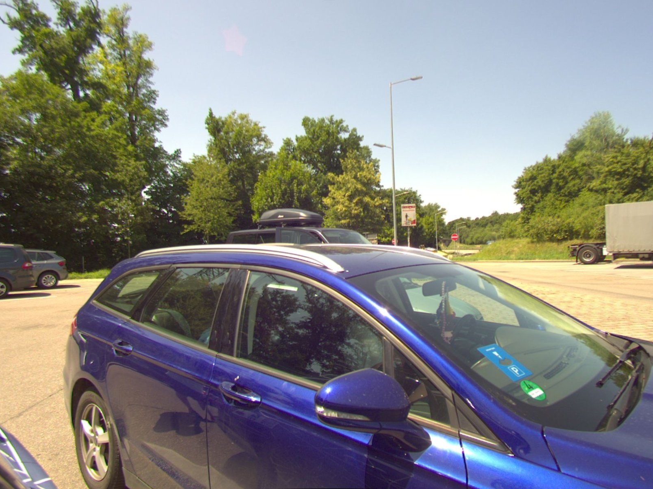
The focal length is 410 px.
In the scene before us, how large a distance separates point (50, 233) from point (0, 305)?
1807cm

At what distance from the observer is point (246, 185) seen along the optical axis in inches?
1858

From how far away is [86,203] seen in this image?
25.2 m

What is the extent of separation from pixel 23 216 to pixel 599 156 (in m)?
50.5

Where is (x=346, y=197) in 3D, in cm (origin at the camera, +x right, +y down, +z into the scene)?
(119, -274, 2435)

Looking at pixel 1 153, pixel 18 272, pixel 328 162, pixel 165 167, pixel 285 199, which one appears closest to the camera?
pixel 18 272

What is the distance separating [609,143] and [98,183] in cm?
4699

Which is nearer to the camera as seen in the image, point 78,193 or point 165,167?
point 78,193

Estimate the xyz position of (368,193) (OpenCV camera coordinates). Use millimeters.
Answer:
(2568, -3002, 24552)

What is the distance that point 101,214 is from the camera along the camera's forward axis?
29.3 m

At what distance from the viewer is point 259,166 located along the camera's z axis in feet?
167

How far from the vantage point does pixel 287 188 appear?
34816mm

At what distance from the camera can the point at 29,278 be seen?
44.2 ft

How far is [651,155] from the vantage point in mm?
33302

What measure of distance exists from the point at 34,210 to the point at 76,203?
215 centimetres

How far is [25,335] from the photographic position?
286 inches

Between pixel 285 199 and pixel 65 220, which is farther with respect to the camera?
pixel 285 199

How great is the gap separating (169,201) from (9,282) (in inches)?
974

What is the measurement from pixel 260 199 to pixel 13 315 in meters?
26.1

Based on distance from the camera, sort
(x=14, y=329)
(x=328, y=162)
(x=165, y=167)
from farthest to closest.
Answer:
(x=328, y=162) → (x=165, y=167) → (x=14, y=329)

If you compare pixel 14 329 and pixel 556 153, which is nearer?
pixel 14 329

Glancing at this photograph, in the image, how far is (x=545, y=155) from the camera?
1879 inches

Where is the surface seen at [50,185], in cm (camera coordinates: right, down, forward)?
(-1754, -365, 2614)
